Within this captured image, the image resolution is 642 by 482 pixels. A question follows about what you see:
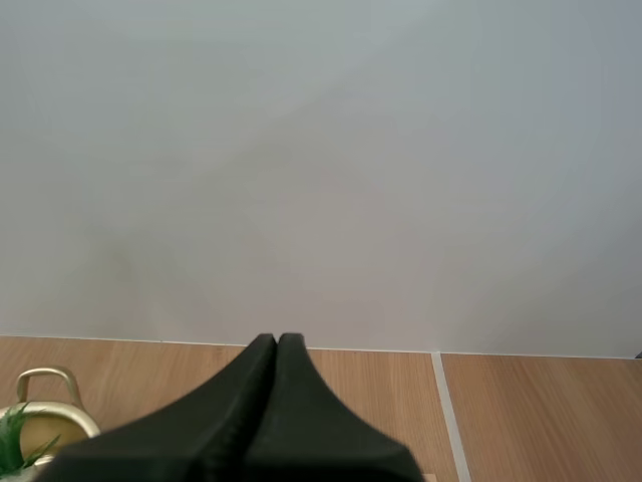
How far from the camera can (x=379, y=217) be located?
34.7 cm

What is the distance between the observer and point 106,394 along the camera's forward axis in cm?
44.2

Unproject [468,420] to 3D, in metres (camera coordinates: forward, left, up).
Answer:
(0.426, -0.161, -0.194)

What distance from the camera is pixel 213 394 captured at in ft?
0.242

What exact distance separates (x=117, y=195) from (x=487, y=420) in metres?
0.442

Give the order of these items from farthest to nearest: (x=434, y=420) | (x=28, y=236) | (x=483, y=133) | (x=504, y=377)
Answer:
1. (x=504, y=377)
2. (x=434, y=420)
3. (x=28, y=236)
4. (x=483, y=133)

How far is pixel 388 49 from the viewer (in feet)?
0.822

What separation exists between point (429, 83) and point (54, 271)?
0.415 m

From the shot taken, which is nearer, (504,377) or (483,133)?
(483,133)

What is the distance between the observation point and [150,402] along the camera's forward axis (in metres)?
0.436

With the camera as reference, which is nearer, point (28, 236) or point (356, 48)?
point (356, 48)

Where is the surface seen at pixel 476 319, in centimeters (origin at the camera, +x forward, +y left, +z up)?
(44.7, -17.7, -8.6)

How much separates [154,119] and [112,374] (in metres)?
0.328

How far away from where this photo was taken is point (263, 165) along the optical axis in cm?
31.3

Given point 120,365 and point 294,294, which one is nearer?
point 294,294

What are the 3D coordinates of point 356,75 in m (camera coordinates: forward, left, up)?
(0.263, -0.023, 0.115)

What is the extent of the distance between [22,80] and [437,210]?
0.331 m

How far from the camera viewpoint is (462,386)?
459 millimetres

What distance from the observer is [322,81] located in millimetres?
266

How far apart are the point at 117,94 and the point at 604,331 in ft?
1.826

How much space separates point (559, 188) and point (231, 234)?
28.9 centimetres

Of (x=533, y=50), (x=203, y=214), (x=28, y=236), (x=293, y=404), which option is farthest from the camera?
(x=28, y=236)

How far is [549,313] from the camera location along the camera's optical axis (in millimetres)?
436
